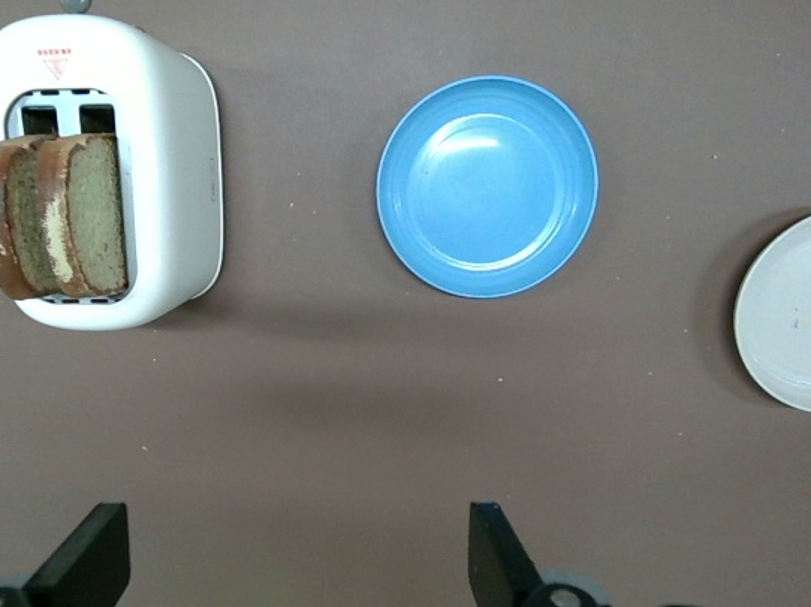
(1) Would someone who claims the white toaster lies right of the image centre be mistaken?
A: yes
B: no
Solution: A: yes
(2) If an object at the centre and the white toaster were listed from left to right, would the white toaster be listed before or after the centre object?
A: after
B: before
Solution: B: before
